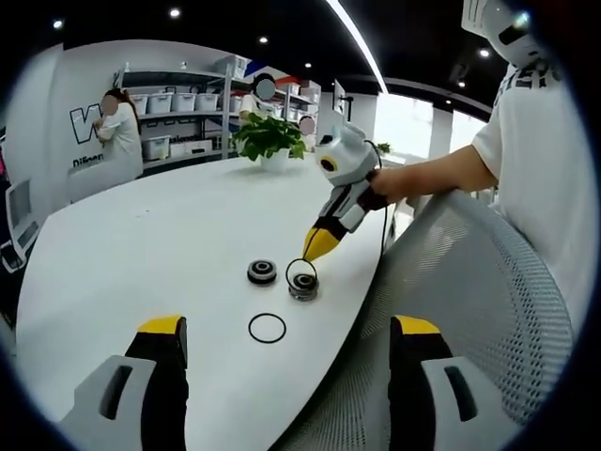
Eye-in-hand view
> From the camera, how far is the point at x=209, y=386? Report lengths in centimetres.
Somewhere near 13.4 centimetres.
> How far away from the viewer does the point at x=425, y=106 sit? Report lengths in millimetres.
3937 millimetres or so.
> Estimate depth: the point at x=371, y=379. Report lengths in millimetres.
Depth: 146 millimetres.
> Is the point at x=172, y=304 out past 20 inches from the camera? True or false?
false
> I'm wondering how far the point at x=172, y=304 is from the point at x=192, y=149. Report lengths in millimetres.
About 2617 millimetres, straight-line.
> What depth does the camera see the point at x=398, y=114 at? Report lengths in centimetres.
It's about 440.5 centimetres away.
